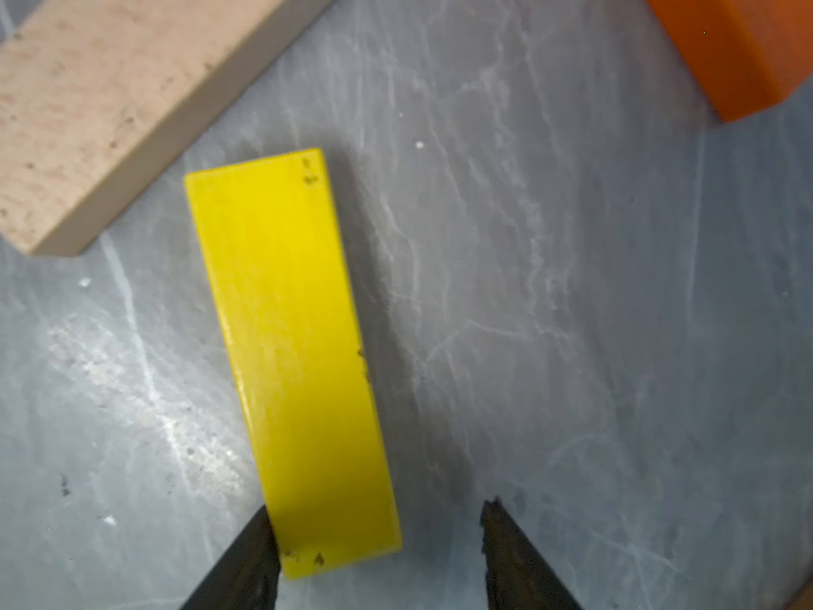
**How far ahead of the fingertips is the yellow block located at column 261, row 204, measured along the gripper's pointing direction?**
~1.9 centimeters

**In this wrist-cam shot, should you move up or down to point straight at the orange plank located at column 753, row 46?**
up

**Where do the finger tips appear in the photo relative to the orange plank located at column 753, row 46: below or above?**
below

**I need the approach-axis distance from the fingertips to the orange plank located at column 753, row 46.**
~4.2 centimeters

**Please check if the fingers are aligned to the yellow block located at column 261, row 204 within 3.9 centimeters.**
no

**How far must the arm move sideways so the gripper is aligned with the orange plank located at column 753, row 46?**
right 8.7 centimeters

